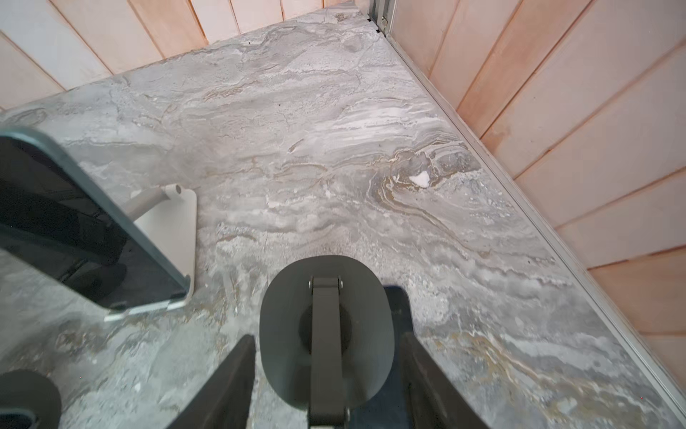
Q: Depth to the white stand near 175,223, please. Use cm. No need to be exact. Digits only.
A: 24
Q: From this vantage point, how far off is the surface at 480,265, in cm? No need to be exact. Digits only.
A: 23
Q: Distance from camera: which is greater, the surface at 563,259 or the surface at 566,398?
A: surface at 563,259
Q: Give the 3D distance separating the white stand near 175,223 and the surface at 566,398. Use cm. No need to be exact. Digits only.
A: 36
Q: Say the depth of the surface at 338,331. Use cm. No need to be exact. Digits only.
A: 13
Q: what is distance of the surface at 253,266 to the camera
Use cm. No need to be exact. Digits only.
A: 23
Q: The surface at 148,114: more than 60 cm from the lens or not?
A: No
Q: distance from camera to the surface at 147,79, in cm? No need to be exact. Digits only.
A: 34
